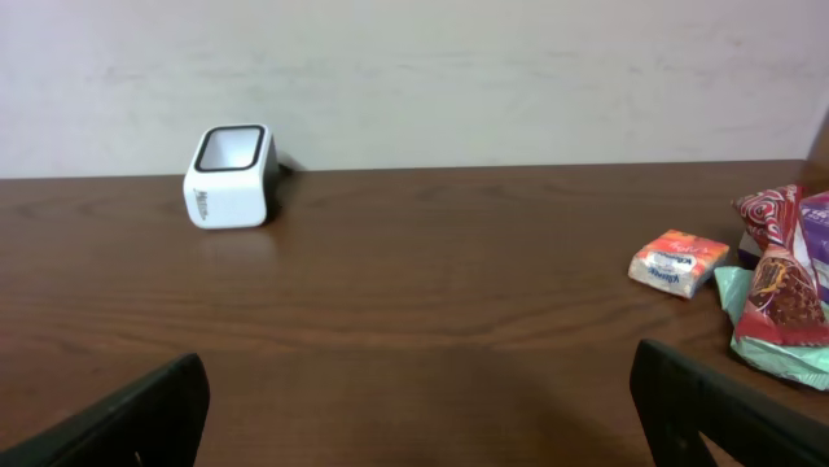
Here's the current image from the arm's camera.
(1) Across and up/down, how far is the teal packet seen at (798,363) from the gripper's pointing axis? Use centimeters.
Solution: 24.8 right, 11.7 down
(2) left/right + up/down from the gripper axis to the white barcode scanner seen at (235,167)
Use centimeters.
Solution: 19.8 left, 5.8 down
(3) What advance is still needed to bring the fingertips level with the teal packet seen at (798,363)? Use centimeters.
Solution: 13.9
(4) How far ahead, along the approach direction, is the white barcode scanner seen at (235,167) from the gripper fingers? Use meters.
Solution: 0.380
